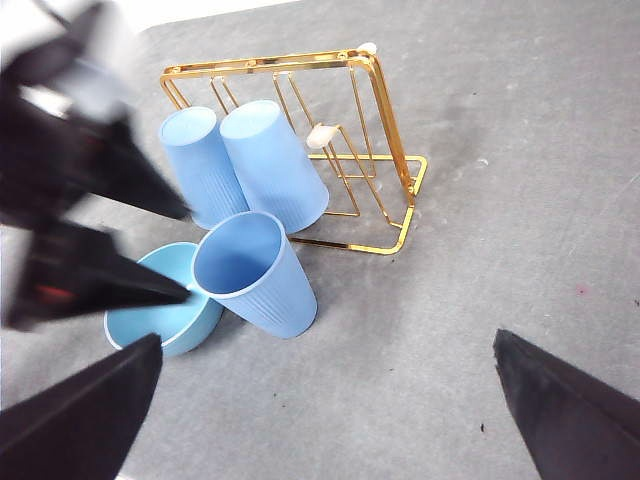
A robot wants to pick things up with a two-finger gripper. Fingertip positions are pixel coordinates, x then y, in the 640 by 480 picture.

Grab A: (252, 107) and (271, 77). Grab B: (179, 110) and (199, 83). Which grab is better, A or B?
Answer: A

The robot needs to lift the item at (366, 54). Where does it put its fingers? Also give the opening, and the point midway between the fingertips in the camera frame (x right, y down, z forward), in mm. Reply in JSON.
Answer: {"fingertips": [[257, 104], [273, 79]], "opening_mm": 35, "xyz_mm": [-57, -134, 413]}

